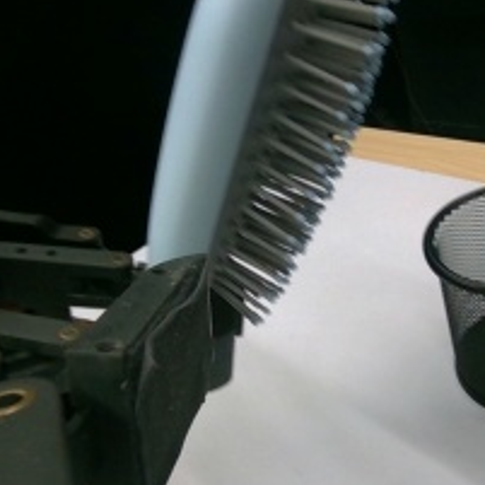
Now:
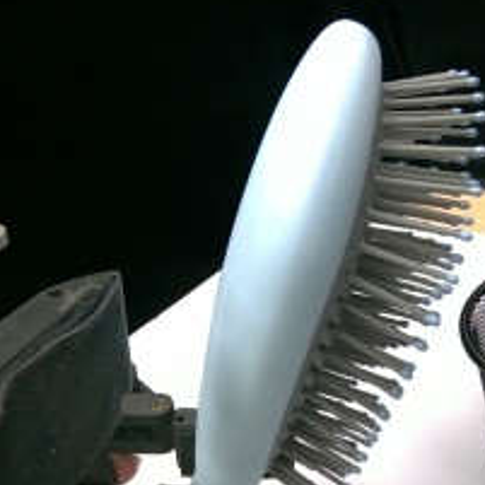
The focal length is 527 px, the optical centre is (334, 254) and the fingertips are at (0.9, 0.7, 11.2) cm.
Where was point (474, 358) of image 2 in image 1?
[436, 270]
